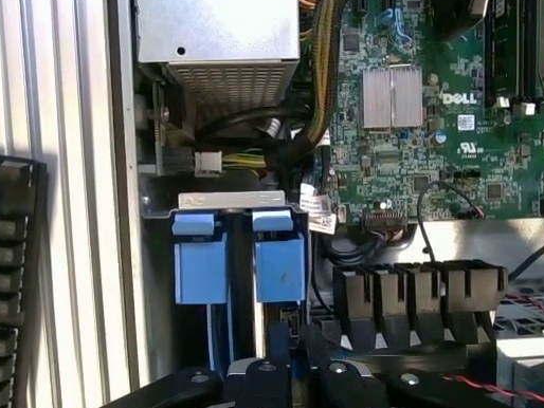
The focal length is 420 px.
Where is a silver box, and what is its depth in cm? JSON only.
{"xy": [216, 11], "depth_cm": 16.0}
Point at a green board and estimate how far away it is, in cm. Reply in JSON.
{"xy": [503, 162], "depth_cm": 32.0}
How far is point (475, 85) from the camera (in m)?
0.32
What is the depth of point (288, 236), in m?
0.18
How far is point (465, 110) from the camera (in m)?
0.32
